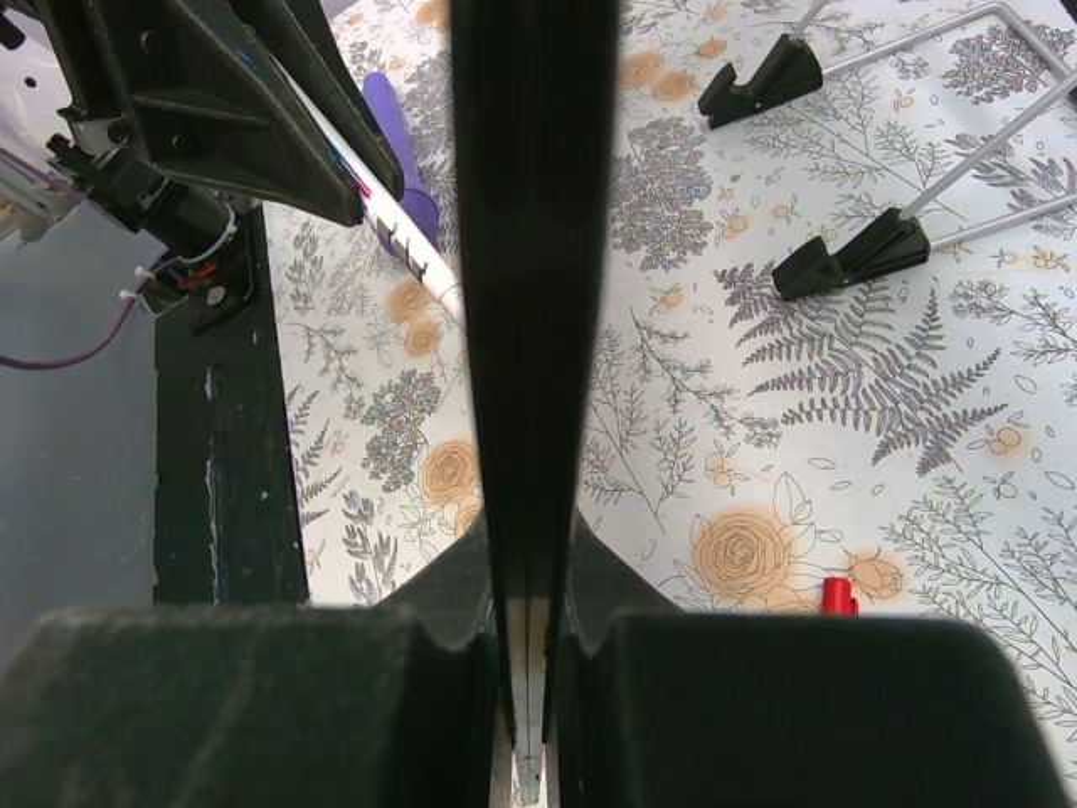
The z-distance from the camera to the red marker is 272 millimetres.
